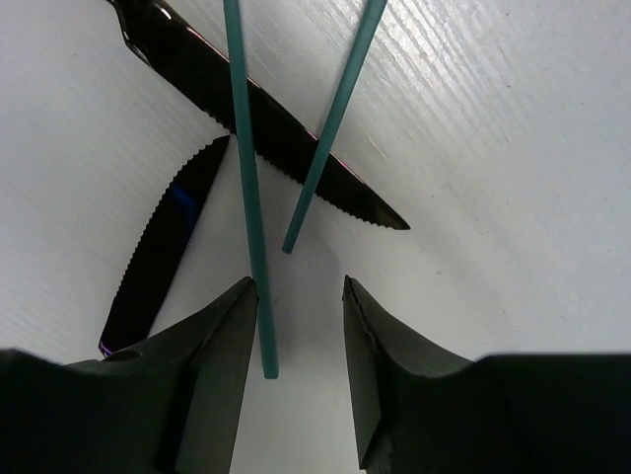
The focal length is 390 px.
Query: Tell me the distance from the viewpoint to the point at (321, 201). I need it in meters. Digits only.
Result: 0.151
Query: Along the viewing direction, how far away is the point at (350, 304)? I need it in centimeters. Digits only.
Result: 12.2
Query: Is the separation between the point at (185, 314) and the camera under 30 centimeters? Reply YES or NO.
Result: YES.
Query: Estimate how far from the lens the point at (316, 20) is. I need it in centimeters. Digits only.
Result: 12.4
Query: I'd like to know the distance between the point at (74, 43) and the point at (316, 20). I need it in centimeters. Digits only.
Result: 8.0
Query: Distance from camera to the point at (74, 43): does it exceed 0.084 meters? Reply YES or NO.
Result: YES.
